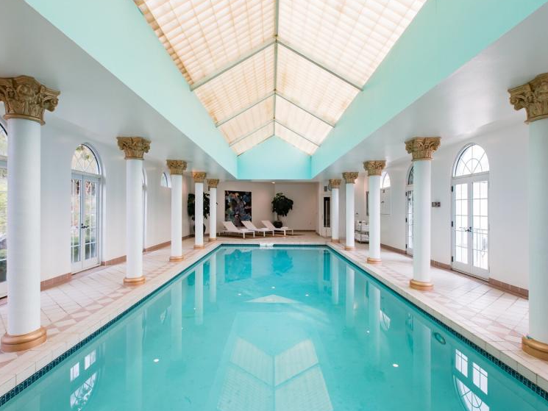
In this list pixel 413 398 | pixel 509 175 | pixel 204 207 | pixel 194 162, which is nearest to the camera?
pixel 413 398

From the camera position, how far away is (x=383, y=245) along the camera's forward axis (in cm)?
1305

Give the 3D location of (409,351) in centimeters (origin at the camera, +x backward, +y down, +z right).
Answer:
(-407, 197, 179)

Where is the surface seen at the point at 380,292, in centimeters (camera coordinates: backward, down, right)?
(-693, 200, 240)

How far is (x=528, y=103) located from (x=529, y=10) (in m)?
1.64

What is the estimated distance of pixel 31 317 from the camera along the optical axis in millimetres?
3333

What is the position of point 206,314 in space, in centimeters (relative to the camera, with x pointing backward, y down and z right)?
(-518, 196, -123)

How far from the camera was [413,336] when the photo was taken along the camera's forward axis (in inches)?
180

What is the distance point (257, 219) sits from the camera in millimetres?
19430

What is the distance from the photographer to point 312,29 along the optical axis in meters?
5.97

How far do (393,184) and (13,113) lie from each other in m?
11.7

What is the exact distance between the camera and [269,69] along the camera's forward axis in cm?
840

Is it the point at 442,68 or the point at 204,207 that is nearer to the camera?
the point at 442,68

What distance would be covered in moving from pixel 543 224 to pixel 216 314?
4.72 m

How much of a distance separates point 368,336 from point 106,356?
3.67 meters

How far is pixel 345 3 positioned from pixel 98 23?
3796 mm

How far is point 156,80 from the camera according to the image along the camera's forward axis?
456cm

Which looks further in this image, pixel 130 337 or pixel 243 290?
pixel 243 290

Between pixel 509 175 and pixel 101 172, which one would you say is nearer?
pixel 509 175

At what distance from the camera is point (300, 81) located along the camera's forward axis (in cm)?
859

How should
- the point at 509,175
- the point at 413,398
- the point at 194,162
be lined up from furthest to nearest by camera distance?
the point at 194,162, the point at 509,175, the point at 413,398

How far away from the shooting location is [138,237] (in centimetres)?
631

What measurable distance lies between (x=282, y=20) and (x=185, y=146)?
11.7ft
